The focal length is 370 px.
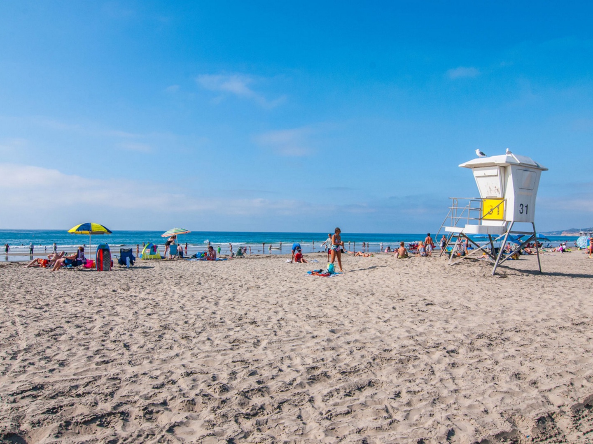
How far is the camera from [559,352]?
459cm

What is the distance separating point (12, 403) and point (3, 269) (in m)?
14.1

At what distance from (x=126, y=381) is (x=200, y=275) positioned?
958cm

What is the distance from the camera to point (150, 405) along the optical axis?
328 centimetres

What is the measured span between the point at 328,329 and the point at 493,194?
31.2 ft

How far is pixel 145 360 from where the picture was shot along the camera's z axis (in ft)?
14.3

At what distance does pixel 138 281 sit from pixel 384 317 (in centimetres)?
807

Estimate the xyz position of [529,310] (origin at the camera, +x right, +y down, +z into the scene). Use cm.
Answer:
(443, 169, 694)

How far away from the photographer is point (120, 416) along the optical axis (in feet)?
10.2

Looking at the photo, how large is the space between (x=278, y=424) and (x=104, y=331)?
3721 mm

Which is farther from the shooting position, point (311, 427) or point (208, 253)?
point (208, 253)

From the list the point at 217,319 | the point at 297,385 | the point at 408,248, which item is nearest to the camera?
the point at 297,385

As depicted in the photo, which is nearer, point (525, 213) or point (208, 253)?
point (525, 213)

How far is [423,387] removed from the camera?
365 cm

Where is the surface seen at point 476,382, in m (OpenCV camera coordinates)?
(1.83, 1.65, 3.74)

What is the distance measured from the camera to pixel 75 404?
3266 mm

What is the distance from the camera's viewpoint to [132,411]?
317cm

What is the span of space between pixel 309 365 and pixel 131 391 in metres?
1.82

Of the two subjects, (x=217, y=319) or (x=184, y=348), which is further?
(x=217, y=319)

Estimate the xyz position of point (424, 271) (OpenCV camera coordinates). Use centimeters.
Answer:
(430, 168, 1239)

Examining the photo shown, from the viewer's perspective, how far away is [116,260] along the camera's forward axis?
21.6 metres

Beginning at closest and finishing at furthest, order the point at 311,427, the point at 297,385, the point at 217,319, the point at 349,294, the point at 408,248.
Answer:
1. the point at 311,427
2. the point at 297,385
3. the point at 217,319
4. the point at 349,294
5. the point at 408,248

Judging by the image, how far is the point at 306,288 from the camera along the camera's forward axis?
973cm
